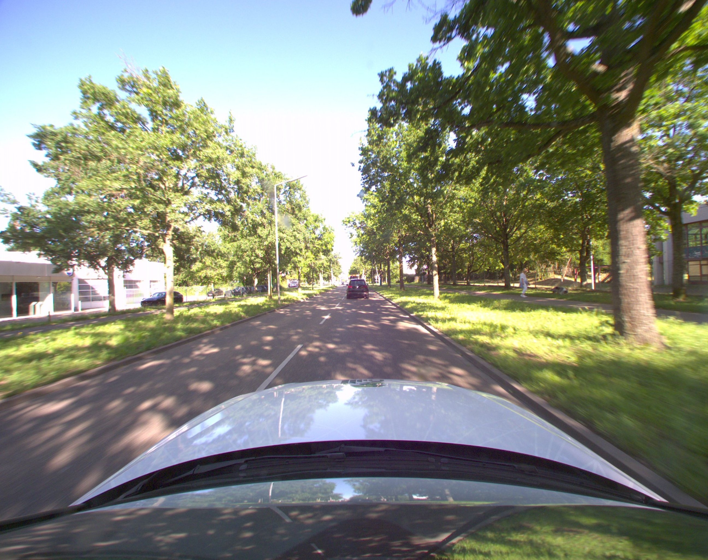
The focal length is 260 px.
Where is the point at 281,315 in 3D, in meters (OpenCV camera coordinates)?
(-3.71, 1.76, 12.74)

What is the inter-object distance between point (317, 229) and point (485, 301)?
2620cm

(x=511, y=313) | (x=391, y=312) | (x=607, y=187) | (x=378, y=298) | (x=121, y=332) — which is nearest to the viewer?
(x=607, y=187)

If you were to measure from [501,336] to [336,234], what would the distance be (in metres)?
29.6

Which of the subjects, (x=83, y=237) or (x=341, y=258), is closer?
(x=83, y=237)

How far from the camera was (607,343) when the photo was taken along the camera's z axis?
4.61m

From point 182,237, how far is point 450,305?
13.1 meters

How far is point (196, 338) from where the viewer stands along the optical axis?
8035 mm

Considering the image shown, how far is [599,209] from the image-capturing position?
1765 centimetres

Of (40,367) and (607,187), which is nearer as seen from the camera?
(607,187)

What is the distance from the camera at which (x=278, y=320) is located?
11.2 metres

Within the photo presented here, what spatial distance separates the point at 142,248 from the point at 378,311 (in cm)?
1708

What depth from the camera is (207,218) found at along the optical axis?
11.6 meters

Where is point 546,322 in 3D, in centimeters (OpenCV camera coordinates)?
(495, 115, 697)

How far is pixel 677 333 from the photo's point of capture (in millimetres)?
5094

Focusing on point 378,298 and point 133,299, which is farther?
point 133,299

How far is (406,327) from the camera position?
8.36m

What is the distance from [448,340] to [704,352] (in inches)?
149

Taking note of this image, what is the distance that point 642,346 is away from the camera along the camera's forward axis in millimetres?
4234

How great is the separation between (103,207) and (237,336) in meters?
7.65

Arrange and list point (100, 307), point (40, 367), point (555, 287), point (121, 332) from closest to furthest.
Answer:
1. point (40, 367)
2. point (121, 332)
3. point (555, 287)
4. point (100, 307)

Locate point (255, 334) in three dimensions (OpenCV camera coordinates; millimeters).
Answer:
(-3193, 1697, 8154)

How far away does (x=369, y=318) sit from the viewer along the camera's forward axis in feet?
34.3
